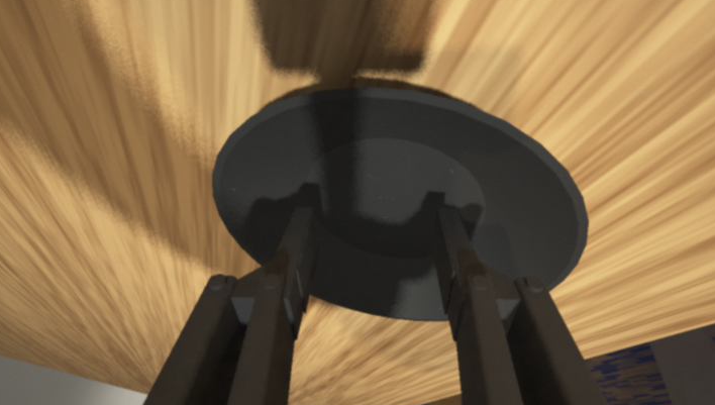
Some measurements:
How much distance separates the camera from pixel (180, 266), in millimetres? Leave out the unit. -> 261
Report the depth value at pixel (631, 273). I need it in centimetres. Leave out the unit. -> 15.8
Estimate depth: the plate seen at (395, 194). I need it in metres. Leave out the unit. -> 0.145
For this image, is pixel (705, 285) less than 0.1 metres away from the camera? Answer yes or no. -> No
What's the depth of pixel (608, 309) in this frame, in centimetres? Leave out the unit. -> 18.6
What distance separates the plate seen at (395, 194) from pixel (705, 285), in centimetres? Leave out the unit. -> 15.7
